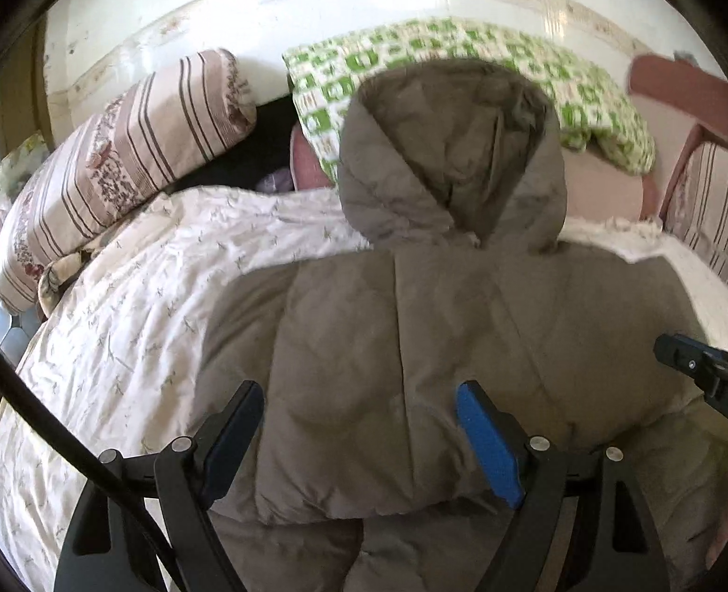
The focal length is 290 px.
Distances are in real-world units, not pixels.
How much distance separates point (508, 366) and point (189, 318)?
28.9cm

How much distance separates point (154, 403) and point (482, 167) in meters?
0.427

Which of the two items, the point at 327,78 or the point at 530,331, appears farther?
the point at 327,78

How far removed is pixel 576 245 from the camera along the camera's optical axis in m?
0.297

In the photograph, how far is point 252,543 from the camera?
0.094 meters

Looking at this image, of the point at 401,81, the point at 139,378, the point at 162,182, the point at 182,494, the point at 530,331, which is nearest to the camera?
the point at 182,494

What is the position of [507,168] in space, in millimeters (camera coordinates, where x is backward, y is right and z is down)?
(-312, 183, -165)

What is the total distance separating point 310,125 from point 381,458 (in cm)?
39.4

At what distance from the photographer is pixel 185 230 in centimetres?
38.8

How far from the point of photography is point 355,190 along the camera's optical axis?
0.287 m

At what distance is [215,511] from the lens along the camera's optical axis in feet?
0.344

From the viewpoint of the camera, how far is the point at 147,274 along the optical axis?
327mm

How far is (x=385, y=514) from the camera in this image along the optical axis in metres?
0.094

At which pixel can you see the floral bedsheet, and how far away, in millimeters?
(129, 331), 254 millimeters

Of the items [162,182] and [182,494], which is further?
[162,182]

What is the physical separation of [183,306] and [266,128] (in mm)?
358

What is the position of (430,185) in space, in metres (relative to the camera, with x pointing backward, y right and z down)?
(-0.310, 0.076, -0.128)

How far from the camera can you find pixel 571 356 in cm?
13.1
